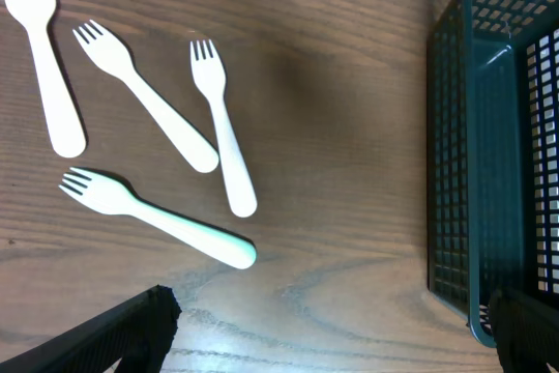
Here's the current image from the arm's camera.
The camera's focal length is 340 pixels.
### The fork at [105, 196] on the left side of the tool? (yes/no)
yes

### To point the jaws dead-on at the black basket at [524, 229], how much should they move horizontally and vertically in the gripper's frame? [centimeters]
19.0 to the right and 10.8 down

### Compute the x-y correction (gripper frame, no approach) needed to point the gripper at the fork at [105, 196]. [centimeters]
17.1 to the left and 4.6 down

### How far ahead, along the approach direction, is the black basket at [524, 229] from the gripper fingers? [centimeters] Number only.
20.4

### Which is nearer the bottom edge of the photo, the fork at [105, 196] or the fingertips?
the fingertips

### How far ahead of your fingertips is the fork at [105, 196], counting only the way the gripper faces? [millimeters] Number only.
154

